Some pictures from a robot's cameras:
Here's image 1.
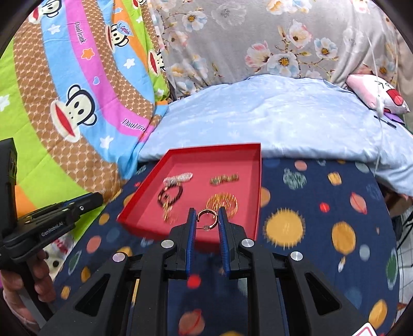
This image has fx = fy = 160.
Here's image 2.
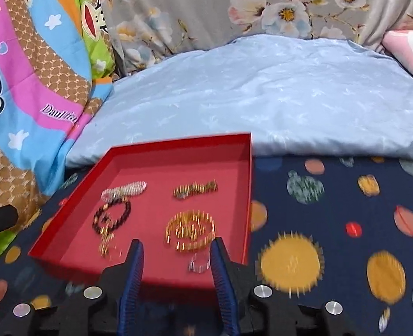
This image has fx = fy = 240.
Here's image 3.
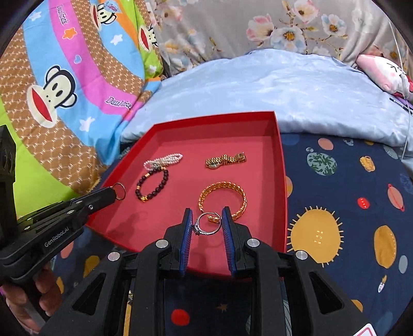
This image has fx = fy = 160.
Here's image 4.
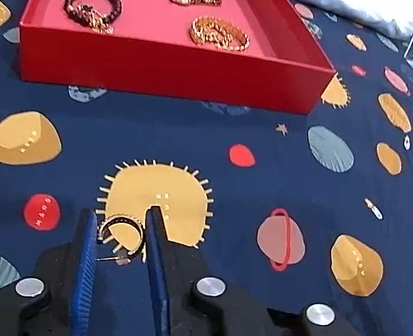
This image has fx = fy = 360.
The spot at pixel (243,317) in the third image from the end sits 6.6 centimetres from the camera.
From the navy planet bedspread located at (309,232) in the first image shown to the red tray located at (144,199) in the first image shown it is 32.4 centimetres.
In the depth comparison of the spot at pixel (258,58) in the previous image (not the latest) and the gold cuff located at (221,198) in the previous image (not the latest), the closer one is the gold cuff located at (221,198) in the previous image (not the latest).
